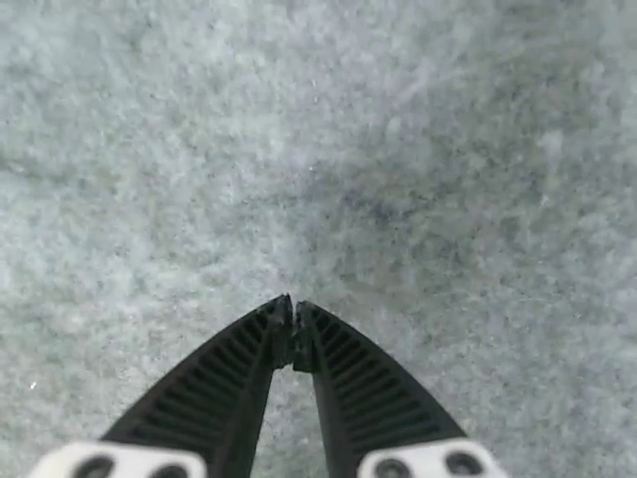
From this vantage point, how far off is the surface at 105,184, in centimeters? It's about 13.6 centimetres away.
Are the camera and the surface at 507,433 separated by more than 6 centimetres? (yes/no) yes
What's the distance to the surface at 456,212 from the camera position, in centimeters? Close to 13.4 centimetres.
